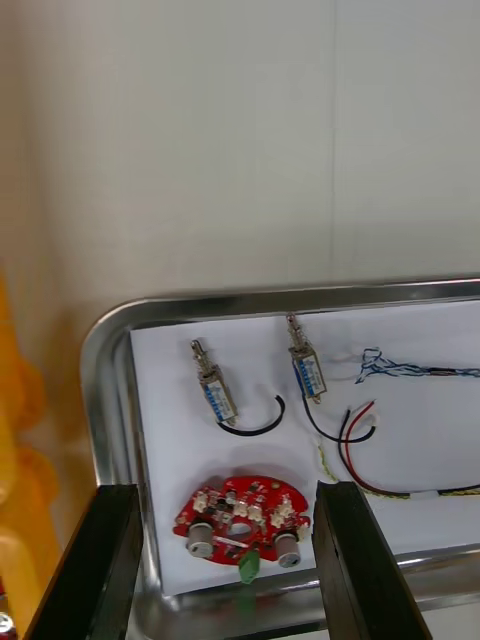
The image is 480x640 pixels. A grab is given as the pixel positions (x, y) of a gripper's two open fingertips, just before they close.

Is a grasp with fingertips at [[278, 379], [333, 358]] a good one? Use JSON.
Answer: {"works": true}

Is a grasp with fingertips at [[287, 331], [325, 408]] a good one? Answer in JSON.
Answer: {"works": false, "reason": "slips"}

